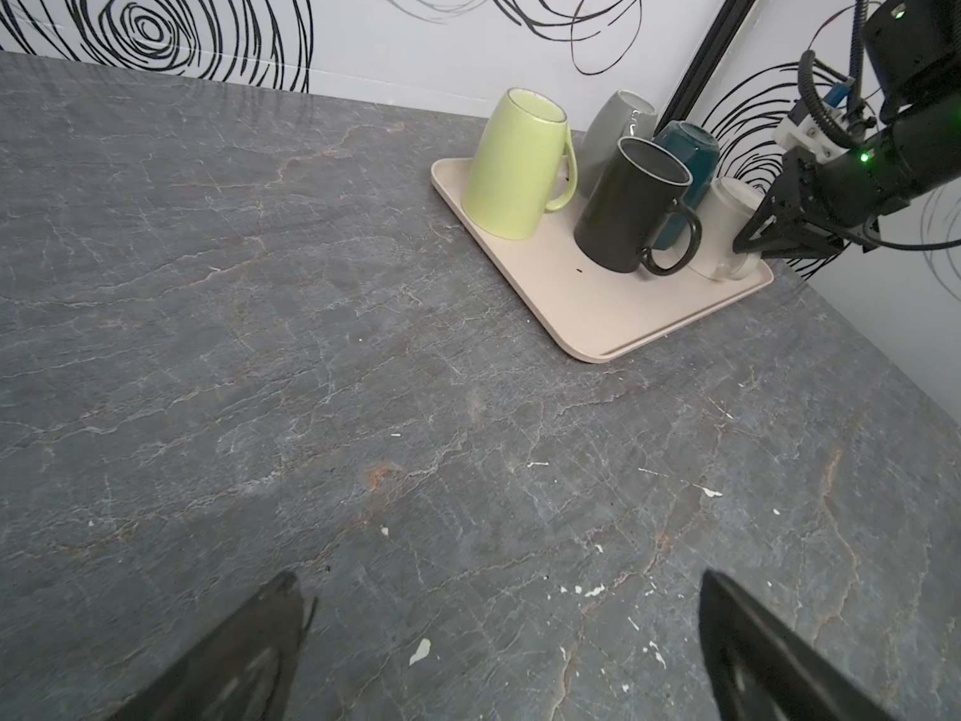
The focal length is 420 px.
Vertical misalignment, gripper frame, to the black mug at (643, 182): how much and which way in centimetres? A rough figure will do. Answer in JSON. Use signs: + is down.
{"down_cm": -4}

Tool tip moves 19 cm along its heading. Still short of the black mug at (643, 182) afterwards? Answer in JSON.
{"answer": true}

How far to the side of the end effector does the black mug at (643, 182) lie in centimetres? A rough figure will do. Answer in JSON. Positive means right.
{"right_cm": 13}

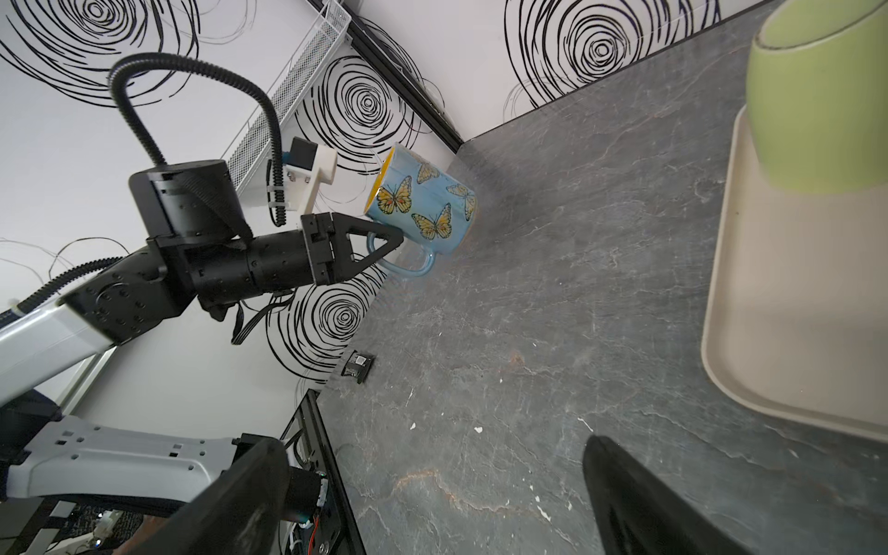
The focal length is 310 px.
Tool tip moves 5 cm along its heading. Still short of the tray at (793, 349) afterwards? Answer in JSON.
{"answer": true}

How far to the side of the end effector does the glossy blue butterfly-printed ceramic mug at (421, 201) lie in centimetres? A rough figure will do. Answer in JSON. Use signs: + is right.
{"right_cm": -2}

